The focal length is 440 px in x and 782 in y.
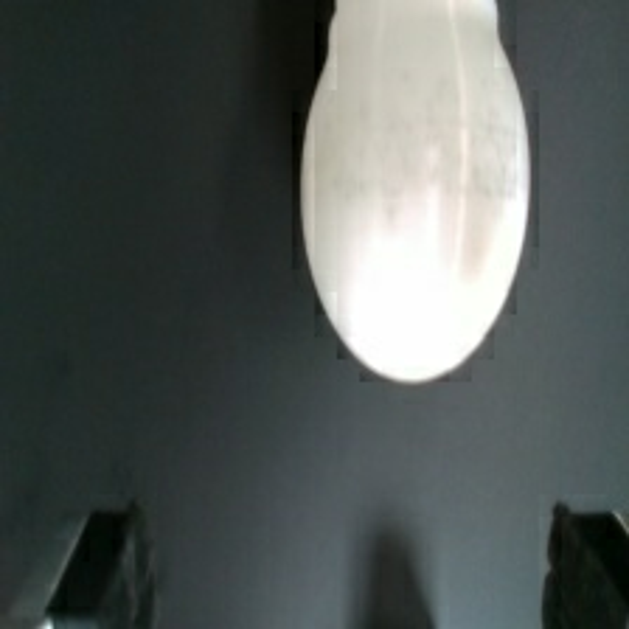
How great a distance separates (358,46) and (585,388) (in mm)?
125

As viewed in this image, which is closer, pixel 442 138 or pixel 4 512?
pixel 442 138

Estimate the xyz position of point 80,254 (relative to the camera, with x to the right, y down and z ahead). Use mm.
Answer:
(-78, -10, 144)

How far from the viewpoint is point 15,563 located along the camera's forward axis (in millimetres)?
151

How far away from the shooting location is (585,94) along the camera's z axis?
0.523ft

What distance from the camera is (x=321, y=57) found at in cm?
14.7

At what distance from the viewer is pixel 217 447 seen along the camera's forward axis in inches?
6.14

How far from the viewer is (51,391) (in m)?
0.15

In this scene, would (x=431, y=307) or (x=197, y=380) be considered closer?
(x=431, y=307)

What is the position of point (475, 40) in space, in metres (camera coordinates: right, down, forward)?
(0.035, -0.034, 0.099)

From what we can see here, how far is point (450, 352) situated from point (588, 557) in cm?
4.3

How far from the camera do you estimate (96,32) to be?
13.9cm

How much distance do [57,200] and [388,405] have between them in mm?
118

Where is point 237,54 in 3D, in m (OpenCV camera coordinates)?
(-0.027, -0.047, 0.144)

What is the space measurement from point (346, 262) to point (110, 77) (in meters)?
0.09

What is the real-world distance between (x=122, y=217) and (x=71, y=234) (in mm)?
16

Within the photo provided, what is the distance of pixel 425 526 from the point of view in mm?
168

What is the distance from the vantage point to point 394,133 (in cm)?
9.6

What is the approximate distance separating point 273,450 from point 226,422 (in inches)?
0.70

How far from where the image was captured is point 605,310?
0.552 ft
